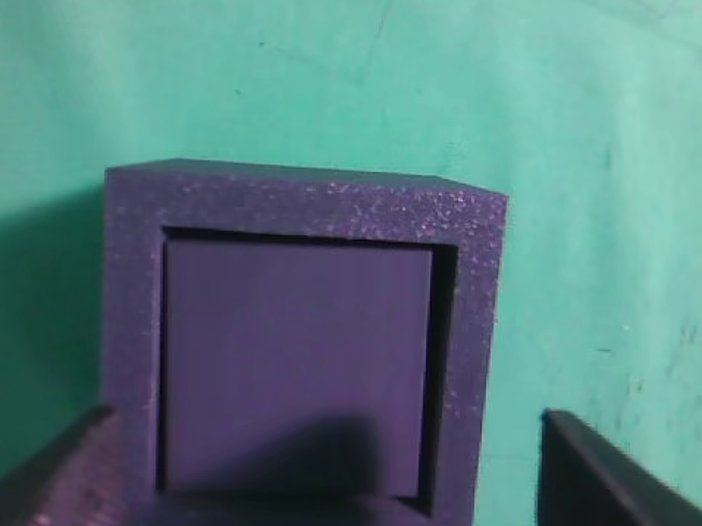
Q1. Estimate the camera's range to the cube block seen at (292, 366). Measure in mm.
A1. Along the camera's viewing axis, the cube block seen at (292, 366) is 154 mm out.

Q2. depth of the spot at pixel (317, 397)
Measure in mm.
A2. The distance from the camera to the spot at pixel (317, 397) is 156 mm.

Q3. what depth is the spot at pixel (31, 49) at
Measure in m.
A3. In camera coordinates, the spot at pixel (31, 49) has a depth of 0.217 m.

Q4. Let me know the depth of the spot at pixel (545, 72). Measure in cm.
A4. Seen from the camera, the spot at pixel (545, 72) lies at a depth of 22.6 cm.

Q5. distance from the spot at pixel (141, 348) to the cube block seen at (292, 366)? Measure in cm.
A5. Going straight from the spot at pixel (141, 348) to the cube block seen at (292, 366) covers 3.2 cm.

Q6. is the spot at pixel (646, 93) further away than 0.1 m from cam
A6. yes

